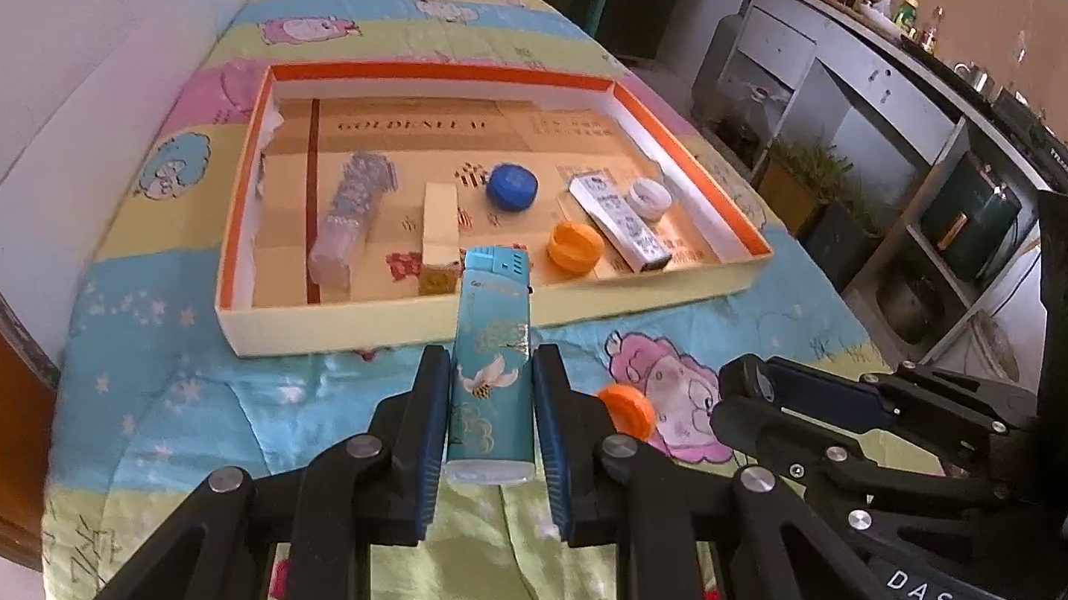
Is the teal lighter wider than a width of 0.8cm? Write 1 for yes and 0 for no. 1
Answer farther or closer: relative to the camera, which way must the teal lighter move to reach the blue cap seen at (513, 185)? Farther.
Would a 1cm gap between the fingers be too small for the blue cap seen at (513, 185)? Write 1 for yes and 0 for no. 1
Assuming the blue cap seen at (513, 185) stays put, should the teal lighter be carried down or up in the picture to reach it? Up.
